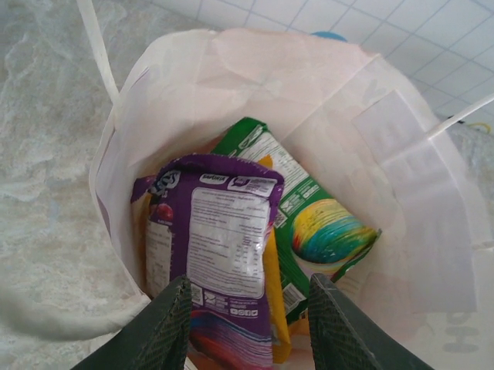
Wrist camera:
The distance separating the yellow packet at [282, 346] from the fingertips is one hundred forty-six millimetres.
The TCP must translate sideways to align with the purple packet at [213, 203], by twenty-two millimetres to the left.
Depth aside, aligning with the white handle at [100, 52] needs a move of two hundred one millimetres to the left and forty-eight millimetres up.
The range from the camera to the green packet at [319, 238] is two hundred thirty-two millimetres.
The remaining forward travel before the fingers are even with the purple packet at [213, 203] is ninety-three millimetres.
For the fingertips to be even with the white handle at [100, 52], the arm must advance three hundred seventy-six millimetres.
